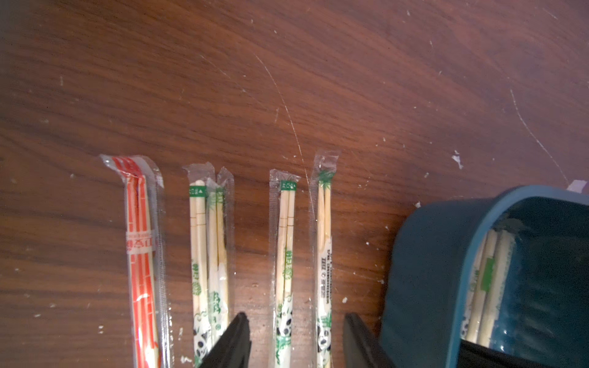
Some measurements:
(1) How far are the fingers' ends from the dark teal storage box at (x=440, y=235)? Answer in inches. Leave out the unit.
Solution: 3.7
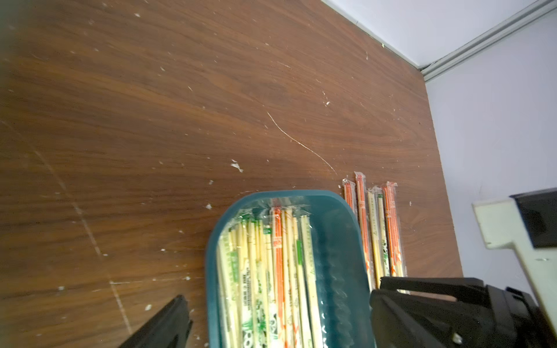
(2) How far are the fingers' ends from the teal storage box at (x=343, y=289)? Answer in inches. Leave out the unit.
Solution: 6.1
